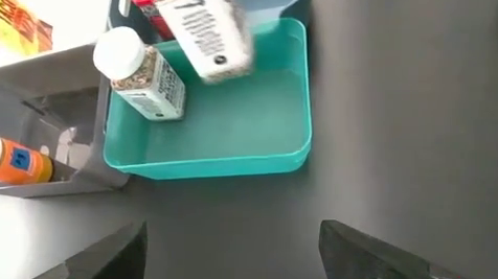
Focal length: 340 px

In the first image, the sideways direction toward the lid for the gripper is left.
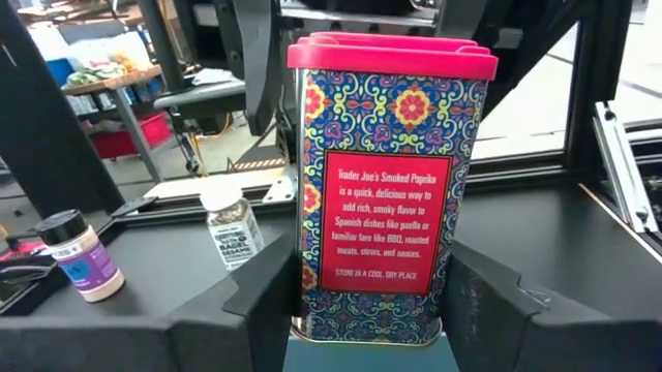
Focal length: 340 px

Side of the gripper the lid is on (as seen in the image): left
